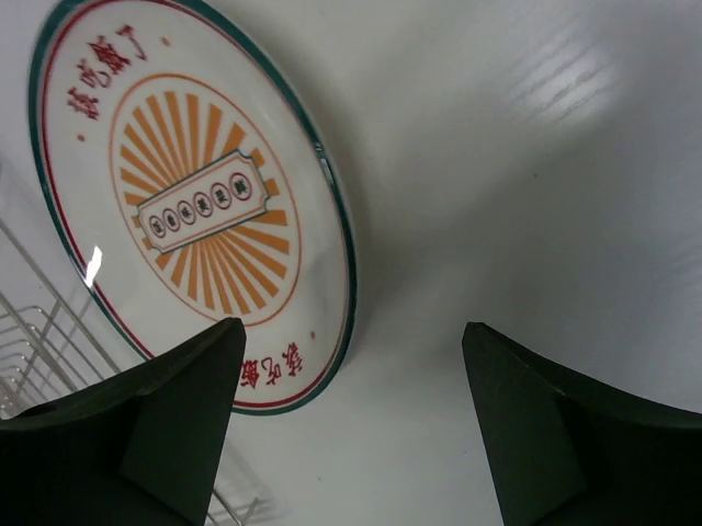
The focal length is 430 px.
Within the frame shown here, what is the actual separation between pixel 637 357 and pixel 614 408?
0.261 ft

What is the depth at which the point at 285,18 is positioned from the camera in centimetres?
15.0

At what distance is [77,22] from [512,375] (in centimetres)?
20.8

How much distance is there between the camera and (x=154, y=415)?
8.2 cm

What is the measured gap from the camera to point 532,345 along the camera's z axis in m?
0.154

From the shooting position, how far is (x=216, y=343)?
11.7 cm

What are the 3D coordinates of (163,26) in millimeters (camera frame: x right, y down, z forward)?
(-73, -90, 159)

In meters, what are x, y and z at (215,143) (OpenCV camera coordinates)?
(-0.062, -0.054, 0.186)

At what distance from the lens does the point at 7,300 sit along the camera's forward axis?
1.256 ft

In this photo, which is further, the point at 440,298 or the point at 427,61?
the point at 440,298

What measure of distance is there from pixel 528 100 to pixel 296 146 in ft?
0.281

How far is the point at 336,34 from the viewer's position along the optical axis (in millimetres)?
144

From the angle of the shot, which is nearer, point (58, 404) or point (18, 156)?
point (58, 404)

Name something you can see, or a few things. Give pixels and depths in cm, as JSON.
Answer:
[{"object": "plate", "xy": [197, 208], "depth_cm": 20.9}]

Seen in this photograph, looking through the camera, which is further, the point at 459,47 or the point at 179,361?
the point at 459,47

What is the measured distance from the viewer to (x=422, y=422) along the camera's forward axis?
0.195 metres

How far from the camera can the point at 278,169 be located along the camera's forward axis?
17.6 cm

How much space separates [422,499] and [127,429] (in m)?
0.183
